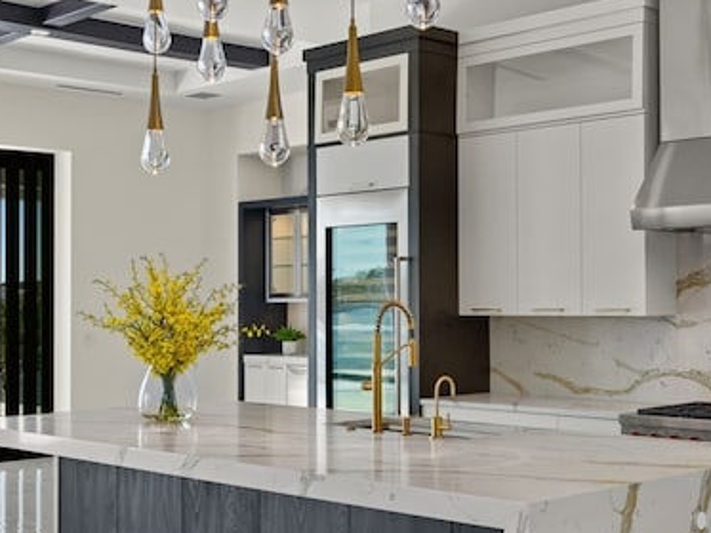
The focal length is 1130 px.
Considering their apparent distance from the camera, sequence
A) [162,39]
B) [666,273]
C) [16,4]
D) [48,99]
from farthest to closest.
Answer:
[48,99] > [16,4] > [666,273] > [162,39]

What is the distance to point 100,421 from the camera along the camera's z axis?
399 centimetres

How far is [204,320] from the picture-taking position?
4.00 m

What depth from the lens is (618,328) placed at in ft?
18.6

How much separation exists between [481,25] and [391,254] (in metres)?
1.31

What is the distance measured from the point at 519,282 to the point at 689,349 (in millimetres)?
843

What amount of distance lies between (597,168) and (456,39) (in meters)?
1.09

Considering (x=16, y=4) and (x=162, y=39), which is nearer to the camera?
(x=162, y=39)

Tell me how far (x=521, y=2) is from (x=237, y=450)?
3.47 meters

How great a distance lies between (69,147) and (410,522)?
666cm

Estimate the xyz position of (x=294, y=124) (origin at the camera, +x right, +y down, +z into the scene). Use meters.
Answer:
(-0.48, -1.10, 8.82)

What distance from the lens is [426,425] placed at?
12.7 ft

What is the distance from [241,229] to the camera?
959 centimetres

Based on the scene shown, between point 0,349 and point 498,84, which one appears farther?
point 0,349

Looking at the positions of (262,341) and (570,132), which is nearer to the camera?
(570,132)

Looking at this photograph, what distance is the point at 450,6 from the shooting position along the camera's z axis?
6.21m

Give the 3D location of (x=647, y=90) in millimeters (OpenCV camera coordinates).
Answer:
(1294, -784, 5200)

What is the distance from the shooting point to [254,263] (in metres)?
9.64

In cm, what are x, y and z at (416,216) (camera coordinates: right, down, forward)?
(31, -26, 580)

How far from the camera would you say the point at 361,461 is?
301 cm

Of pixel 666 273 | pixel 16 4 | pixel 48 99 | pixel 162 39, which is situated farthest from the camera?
pixel 48 99

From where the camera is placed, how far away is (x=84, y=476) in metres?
4.18

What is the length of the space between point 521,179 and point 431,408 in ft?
4.09
